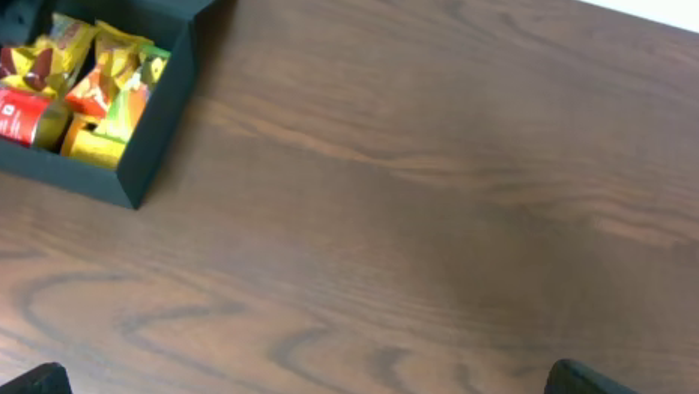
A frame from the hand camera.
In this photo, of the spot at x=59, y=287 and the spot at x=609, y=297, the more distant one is the spot at x=609, y=297.
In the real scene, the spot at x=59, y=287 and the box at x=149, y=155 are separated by 147 millimetres, point to point.
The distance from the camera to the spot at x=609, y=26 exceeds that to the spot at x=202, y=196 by 226 millimetres.
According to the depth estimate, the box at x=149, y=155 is 455 millimetres from the camera.
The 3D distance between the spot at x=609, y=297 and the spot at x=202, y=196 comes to 432 millimetres.
